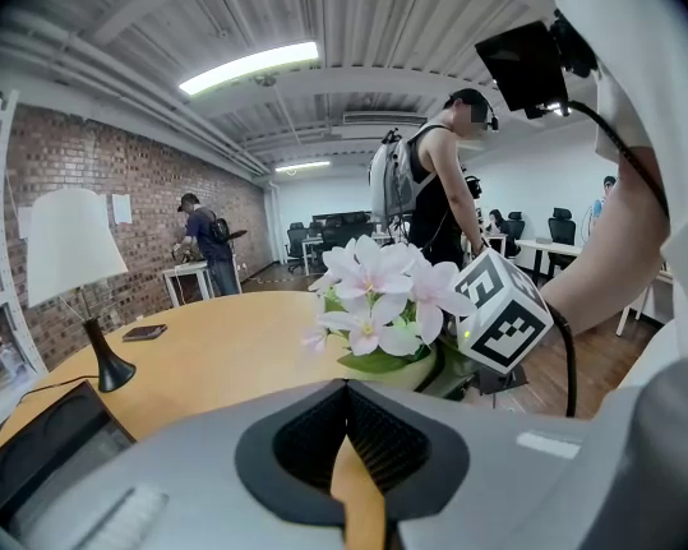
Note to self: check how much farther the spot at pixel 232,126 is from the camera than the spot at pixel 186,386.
It's 2.32 m farther away.
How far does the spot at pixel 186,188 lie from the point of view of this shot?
It's about 2.12 m away.
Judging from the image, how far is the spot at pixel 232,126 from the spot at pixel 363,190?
About 3.32 m.
